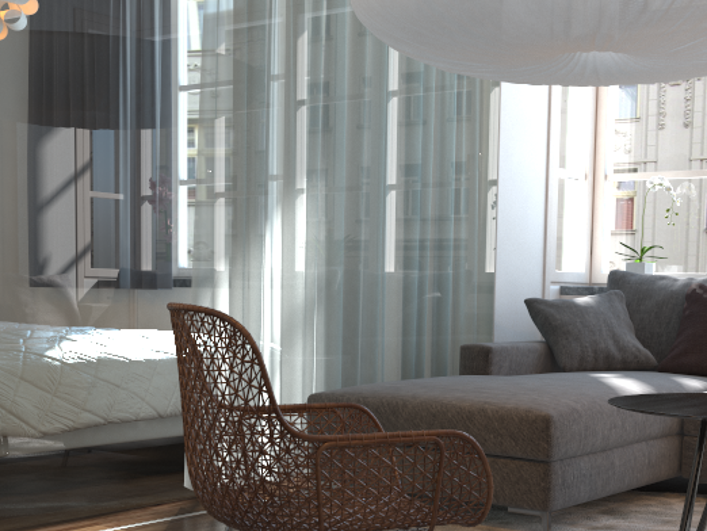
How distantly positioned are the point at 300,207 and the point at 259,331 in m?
0.49

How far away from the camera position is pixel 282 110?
4.35 meters

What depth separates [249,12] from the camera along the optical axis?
422 cm

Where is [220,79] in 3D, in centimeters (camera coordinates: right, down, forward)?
(-44, -61, 410)

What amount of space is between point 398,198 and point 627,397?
1794 millimetres

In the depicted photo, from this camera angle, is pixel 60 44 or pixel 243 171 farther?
pixel 243 171

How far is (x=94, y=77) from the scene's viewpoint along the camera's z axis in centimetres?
368

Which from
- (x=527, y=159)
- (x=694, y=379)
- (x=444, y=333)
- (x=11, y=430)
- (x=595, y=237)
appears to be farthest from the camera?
(x=595, y=237)

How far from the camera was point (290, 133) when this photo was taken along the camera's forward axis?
4376 millimetres

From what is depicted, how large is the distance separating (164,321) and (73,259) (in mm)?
406

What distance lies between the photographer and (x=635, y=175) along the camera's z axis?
6.12 m

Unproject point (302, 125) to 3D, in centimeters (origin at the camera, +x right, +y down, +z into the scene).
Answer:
(-18, -50, 443)

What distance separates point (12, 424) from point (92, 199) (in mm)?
715

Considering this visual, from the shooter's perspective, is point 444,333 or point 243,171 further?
point 444,333

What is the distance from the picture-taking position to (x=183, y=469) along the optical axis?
3.94m

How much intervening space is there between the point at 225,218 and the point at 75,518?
1132 mm

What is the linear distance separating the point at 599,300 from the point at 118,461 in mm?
2450

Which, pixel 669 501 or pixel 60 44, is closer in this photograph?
pixel 60 44

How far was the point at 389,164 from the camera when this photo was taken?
4.85 metres

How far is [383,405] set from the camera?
3.93 m

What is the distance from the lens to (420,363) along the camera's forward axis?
5026 mm

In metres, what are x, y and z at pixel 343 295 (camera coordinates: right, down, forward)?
(-0.04, 0.12, 4.62)

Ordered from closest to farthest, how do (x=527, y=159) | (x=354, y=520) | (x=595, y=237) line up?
(x=354, y=520), (x=527, y=159), (x=595, y=237)
